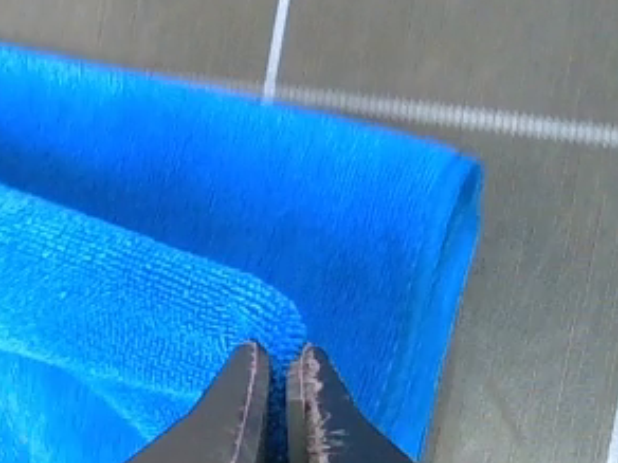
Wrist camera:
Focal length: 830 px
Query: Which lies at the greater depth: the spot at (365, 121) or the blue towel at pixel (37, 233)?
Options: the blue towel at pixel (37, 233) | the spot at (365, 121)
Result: the spot at (365, 121)
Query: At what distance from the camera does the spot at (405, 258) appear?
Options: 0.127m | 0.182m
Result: 0.182m
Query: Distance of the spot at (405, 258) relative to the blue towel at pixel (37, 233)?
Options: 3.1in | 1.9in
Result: 3.1in
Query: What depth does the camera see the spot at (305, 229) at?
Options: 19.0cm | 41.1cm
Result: 19.0cm
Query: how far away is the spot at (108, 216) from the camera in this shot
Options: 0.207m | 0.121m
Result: 0.207m
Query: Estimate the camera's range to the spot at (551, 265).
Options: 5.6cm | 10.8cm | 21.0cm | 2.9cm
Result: 21.0cm
